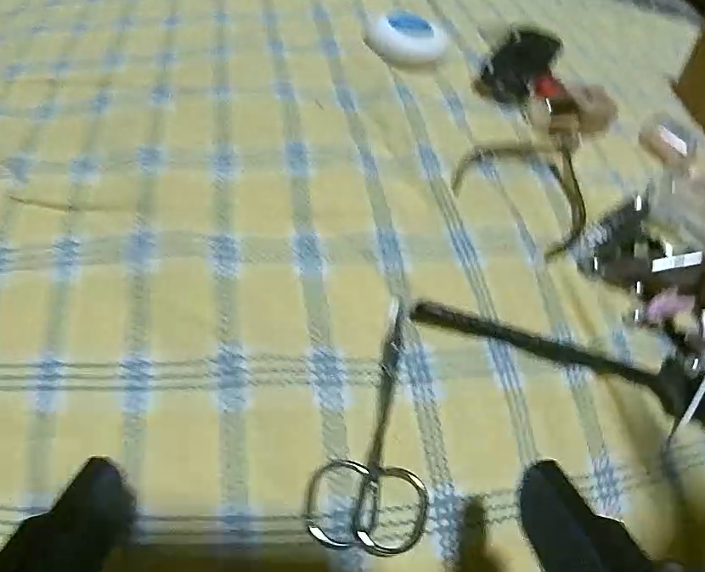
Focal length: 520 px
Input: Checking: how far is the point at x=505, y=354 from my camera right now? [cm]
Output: 16.9cm
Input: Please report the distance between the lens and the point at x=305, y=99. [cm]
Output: 23.2cm
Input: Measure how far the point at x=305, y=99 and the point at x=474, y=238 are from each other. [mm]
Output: 102mm
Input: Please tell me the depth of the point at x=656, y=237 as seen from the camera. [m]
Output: 0.220m
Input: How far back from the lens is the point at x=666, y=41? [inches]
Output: 16.1in
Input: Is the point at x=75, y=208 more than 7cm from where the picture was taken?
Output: yes
